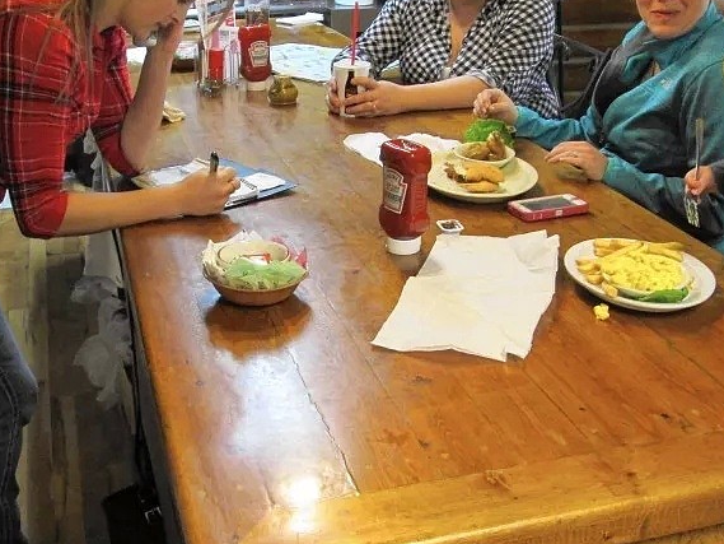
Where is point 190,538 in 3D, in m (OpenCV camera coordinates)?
(-0.17, 0.26, 0.88)

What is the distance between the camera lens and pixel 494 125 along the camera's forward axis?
6.62 ft

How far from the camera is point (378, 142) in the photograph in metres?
2.10

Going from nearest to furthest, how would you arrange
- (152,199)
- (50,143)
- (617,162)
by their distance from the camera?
1. (50,143)
2. (152,199)
3. (617,162)

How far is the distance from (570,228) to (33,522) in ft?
4.66

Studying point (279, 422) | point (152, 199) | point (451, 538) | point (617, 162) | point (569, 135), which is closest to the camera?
point (451, 538)

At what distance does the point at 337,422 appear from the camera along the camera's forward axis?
1059 mm

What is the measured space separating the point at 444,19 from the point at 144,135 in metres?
1.21

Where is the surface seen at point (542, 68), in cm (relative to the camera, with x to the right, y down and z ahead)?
(50, -57, 259)

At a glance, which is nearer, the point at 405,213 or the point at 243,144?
the point at 405,213

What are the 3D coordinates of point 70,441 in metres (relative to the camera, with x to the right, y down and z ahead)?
(-0.79, 0.46, 2.46)

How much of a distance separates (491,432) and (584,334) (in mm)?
293

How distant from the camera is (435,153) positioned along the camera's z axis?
77.3 inches

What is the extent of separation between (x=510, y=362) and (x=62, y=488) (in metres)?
1.49

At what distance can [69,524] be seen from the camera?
2.14 meters

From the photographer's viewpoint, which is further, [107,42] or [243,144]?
[243,144]

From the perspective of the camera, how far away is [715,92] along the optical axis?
188 cm

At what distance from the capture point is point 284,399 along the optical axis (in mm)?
1100

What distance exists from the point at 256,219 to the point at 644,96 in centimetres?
97

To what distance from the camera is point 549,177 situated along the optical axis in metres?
1.90

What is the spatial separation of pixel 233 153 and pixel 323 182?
273mm

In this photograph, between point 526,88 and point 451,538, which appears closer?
point 451,538

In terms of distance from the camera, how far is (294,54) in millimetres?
2969
